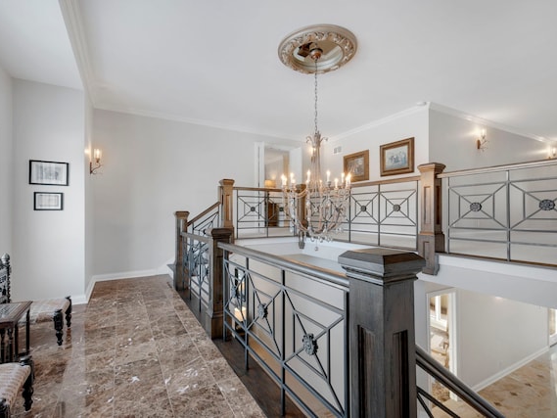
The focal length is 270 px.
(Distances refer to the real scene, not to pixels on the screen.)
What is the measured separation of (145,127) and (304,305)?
4.54 m

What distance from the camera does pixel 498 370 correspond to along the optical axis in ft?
17.7

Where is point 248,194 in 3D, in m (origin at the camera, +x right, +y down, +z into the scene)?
(-0.67, -0.32, 5.95)

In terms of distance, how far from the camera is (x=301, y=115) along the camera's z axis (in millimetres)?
5270

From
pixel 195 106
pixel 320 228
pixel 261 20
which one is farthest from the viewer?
pixel 195 106

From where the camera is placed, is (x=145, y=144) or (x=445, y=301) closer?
(x=145, y=144)

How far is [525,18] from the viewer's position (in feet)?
8.80

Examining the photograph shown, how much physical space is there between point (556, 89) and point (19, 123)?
7.49 meters

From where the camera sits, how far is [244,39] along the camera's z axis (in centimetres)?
296

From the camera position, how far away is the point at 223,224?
4324 mm

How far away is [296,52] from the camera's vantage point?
3223mm

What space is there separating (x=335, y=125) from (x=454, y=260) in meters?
3.84

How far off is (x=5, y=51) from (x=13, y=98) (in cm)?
68

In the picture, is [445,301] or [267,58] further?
[445,301]

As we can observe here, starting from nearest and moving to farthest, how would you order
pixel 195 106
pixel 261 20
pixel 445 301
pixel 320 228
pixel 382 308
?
pixel 382 308, pixel 261 20, pixel 320 228, pixel 195 106, pixel 445 301

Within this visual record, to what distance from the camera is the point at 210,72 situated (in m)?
3.66

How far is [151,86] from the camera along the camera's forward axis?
13.2 feet

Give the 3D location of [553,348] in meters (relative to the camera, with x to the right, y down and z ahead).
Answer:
(6.41, 3.26, 6.40)

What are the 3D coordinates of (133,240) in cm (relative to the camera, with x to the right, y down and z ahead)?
(-255, 55, 477)

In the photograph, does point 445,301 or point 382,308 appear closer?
point 382,308

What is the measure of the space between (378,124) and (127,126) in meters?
4.77

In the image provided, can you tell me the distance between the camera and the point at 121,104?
461cm

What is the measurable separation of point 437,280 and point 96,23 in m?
4.49
